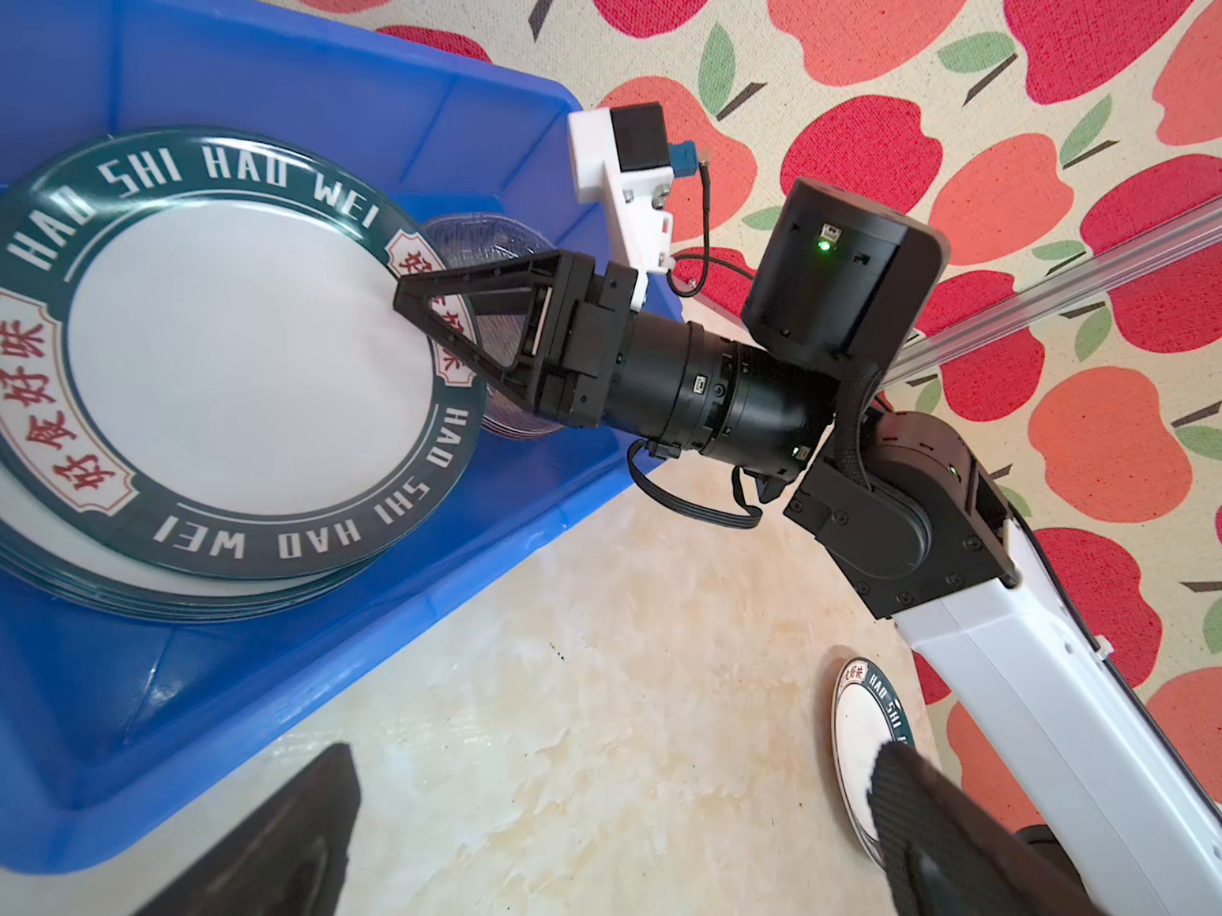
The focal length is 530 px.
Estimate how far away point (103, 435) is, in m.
0.18
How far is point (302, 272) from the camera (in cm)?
24.3
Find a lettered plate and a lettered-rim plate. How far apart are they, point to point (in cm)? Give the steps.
Lettered plate: pixel (204, 389), depth ~ 20.9 cm
Lettered-rim plate: pixel (62, 219), depth ~ 18.8 cm
Offset in the image plane ~ 6.4 cm
Depth offset = 20.9 - 18.8 = 2.1 cm
Total distance = sqrt(offset in the image plane**2 + depth offset**2) = sqrt(6.4**2 + 2.1**2) = 6.7 cm
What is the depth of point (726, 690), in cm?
43.2
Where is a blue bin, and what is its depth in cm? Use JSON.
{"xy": [78, 715], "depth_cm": 18.6}
